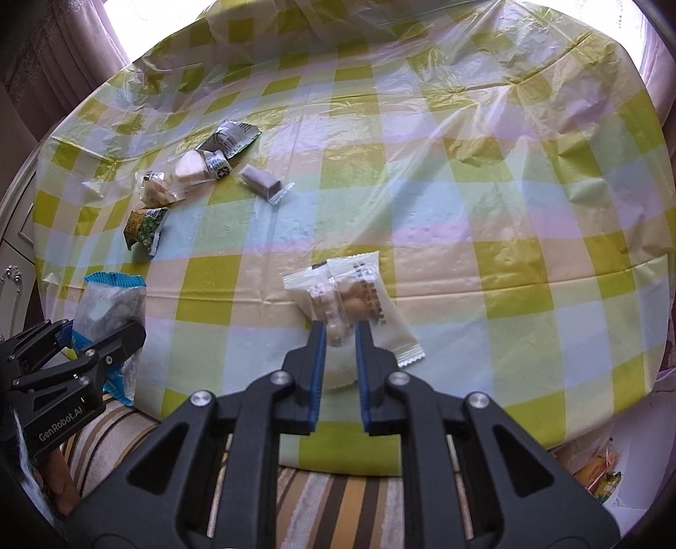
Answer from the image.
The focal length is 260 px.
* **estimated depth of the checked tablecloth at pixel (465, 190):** 0.182 m
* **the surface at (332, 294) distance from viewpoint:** 0.125 m
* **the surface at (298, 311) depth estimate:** 0.160 m
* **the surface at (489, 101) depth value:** 0.217 m
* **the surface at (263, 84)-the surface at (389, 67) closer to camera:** the surface at (389, 67)
